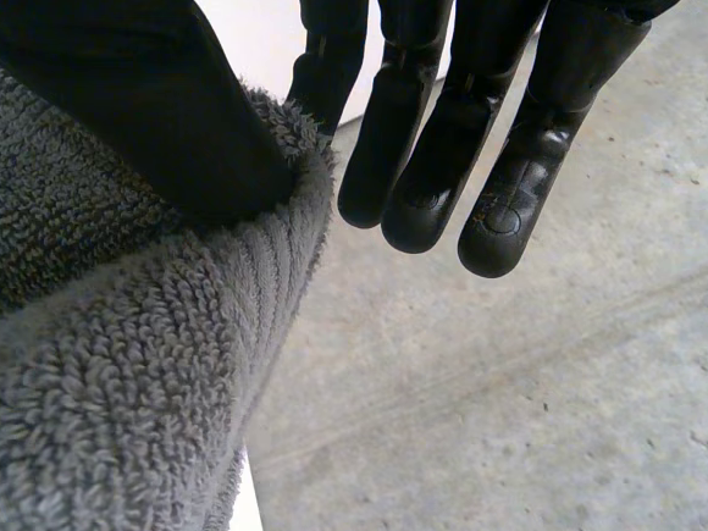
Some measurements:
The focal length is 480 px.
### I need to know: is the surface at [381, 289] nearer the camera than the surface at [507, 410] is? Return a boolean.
false

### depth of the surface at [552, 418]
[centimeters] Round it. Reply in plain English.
64 cm.

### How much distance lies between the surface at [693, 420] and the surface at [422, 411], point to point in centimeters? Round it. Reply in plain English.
Straight line: 34 cm.

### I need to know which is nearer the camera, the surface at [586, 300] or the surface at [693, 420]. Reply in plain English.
the surface at [693, 420]

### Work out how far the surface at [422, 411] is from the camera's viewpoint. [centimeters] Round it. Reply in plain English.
Close to 69 cm.

